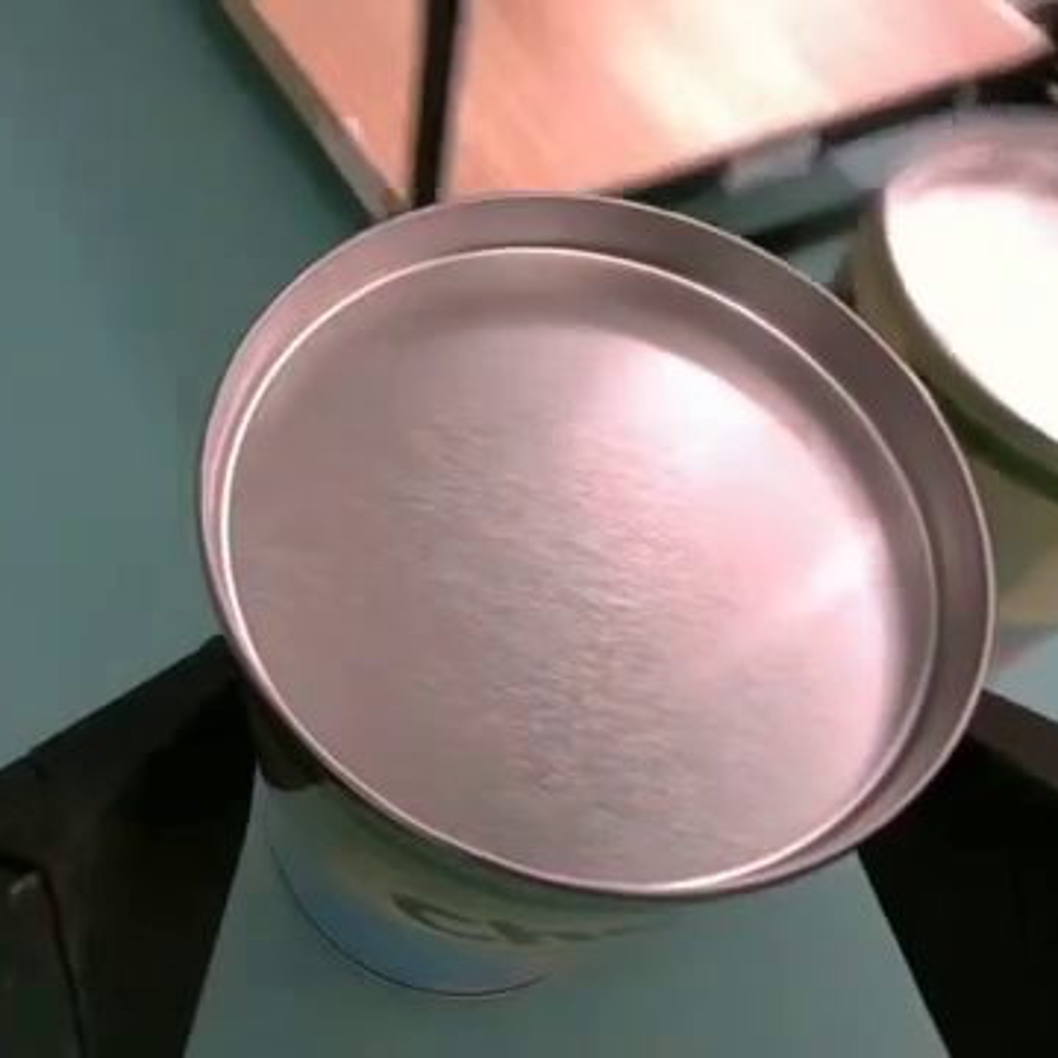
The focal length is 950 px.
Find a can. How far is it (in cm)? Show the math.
Pixel: (595, 553)
Edges: (435, 206), (715, 898)
Apparent span = √((715 - 435)² + (898 - 206)²) = 747 px
Physical span ≈ 7.0 cm
Distance = focal length × physical span / apparent span = 950 × 7.0 / 747 = 8.9 cm
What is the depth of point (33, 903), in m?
0.059
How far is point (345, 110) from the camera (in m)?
0.222
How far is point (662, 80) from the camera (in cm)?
23.9
